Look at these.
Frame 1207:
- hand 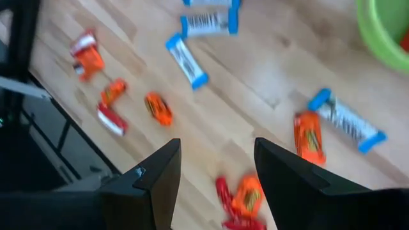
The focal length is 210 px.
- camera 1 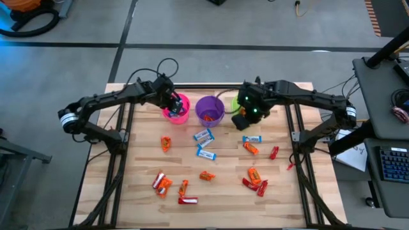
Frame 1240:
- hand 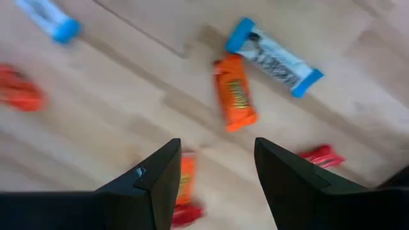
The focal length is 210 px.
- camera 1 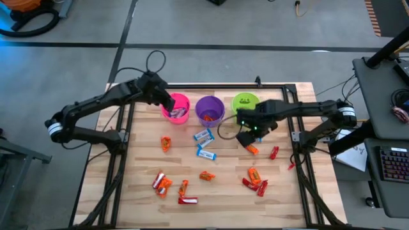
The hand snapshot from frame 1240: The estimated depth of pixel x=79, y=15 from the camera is 8.5 inches.
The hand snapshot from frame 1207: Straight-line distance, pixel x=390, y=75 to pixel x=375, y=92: 0.9 inches.
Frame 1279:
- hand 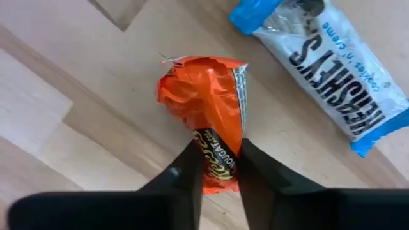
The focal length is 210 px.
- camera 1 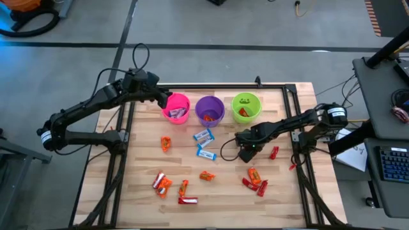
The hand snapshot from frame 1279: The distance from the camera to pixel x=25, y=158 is 4.5 inches.
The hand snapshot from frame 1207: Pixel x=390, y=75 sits 9.7 inches from the camera.
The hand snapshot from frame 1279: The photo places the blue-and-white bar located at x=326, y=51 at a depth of 3.2 inches.
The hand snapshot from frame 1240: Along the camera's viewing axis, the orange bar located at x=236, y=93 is 8.3 inches out.
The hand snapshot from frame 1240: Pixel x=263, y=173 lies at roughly 3.8 inches from the camera.
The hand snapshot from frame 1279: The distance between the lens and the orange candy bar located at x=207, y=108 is 3.1 inches.
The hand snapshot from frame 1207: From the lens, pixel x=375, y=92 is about 10.0 inches away.
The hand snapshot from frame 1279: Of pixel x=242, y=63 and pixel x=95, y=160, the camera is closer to pixel x=242, y=63.
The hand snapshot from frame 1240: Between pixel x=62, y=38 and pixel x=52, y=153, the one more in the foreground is pixel x=62, y=38.
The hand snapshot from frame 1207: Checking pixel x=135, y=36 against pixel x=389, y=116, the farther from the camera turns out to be pixel x=135, y=36.
